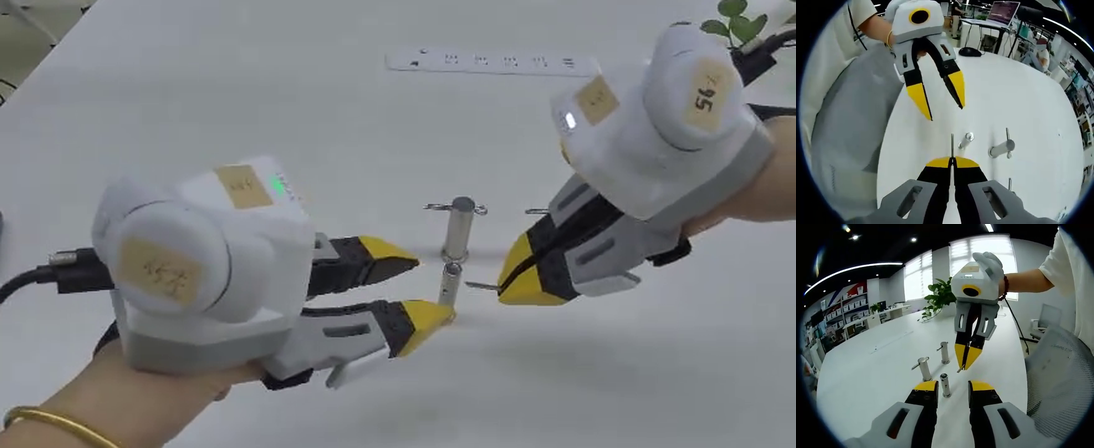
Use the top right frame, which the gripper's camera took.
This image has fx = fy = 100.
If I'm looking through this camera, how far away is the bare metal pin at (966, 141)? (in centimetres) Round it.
14 cm
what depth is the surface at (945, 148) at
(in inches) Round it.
7 in
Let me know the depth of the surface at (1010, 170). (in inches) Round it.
6 in
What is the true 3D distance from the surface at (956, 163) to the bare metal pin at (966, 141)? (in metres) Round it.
0.05 m
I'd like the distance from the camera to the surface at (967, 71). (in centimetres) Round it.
32 cm
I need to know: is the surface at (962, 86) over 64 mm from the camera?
Yes
